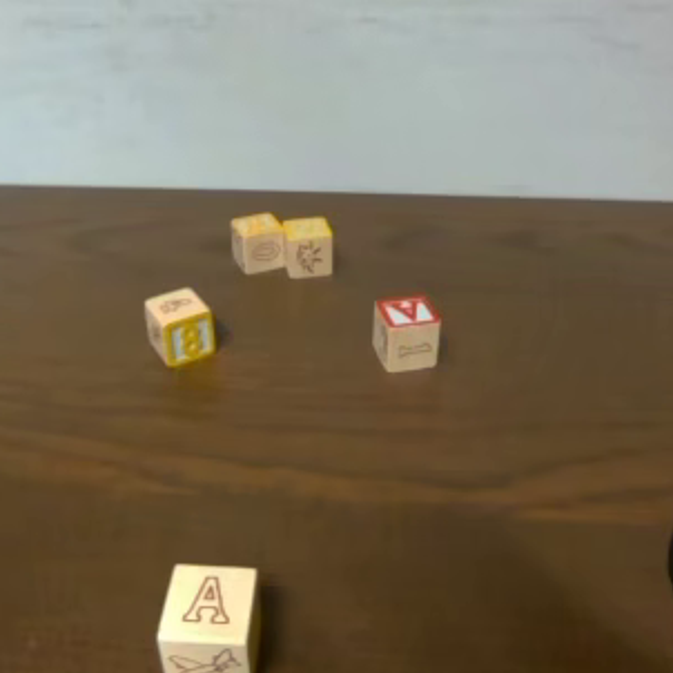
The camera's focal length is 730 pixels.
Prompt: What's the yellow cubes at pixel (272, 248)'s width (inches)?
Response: 1.4 inches.

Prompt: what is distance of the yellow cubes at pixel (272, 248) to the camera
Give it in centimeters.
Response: 48.6 centimeters.

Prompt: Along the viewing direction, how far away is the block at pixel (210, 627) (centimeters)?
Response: 23.5 centimeters.

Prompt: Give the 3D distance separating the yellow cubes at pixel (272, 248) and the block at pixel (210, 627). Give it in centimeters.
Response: 28.7 centimeters.

